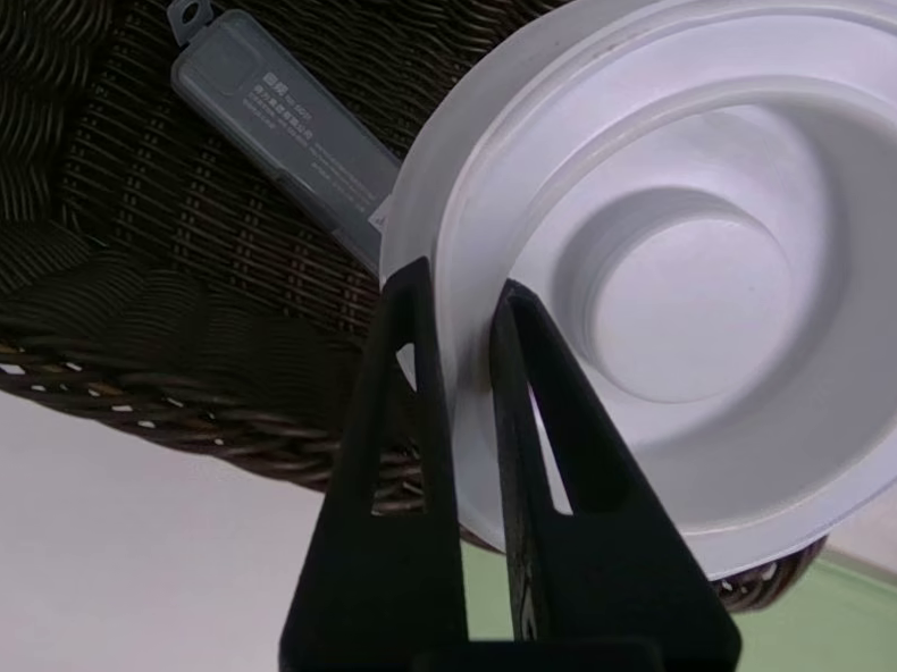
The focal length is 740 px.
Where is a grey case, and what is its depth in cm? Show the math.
Pixel: (284, 143)
Edge pixels: (253, 162), (324, 87)
Apparent size = √((324 - 253)² + (162 - 87)²) = 103 px
Real size ≈ 3.7 cm
Depth = focal length × real size / apparent size = 740 × 3.7 / 103 = 26.6 cm
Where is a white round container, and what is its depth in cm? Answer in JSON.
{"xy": [738, 275], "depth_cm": 15.3}
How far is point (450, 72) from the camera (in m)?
0.291
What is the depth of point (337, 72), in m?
0.278
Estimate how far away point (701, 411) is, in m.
0.174
